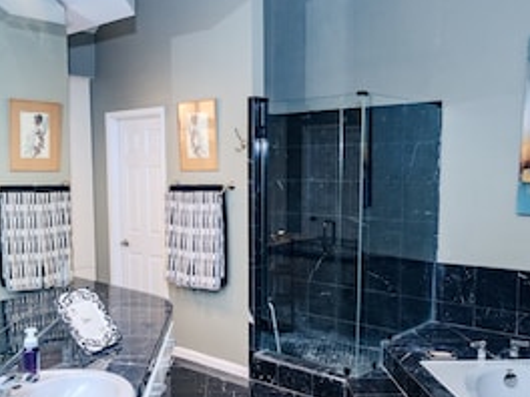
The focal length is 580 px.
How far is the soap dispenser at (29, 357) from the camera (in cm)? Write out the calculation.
Edge pixels: (30, 326), (29, 380)
Real size ≈ 19.1 cm
Size in pixels = √((30 - 29)² + (380 - 326)²) = 54 px
Depth = focal length × real size / size in pixels = 580 × 19.1 / 54 = 205.1 cm
